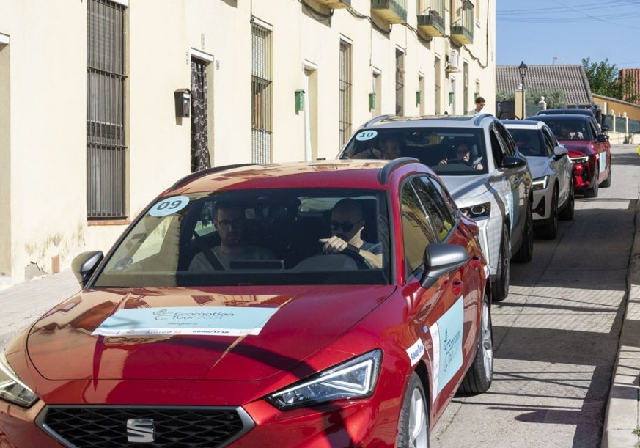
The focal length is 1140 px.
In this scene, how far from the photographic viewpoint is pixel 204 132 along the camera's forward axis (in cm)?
1788

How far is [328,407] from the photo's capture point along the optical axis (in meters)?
4.16

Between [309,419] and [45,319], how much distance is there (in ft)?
5.09

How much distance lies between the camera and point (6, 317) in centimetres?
1025

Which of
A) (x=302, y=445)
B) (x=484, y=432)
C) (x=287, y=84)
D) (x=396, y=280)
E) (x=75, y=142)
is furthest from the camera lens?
(x=287, y=84)

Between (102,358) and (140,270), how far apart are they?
122 cm

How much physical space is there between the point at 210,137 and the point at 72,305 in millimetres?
13017

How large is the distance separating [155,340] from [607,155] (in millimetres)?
23882

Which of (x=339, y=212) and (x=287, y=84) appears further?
(x=287, y=84)

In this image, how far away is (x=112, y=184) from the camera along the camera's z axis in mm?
15112

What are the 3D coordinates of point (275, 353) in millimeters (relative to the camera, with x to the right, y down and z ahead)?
(-170, 492, 4294)

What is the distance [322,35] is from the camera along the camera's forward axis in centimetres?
2402

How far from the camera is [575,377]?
7.92 metres

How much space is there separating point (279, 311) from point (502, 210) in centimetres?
651

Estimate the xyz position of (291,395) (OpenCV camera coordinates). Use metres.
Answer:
(-0.10, 0.63, 4.14)

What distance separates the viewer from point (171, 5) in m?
16.4

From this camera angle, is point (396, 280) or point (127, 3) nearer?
point (396, 280)

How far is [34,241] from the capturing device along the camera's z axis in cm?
1276

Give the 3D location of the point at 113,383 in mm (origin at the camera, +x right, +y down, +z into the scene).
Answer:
(-764, 591, 4165)

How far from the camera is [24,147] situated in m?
12.5

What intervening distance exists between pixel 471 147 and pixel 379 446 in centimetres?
768

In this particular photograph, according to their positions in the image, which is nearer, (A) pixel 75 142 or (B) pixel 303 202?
(B) pixel 303 202

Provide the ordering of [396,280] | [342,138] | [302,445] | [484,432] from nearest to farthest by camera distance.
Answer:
[302,445], [396,280], [484,432], [342,138]
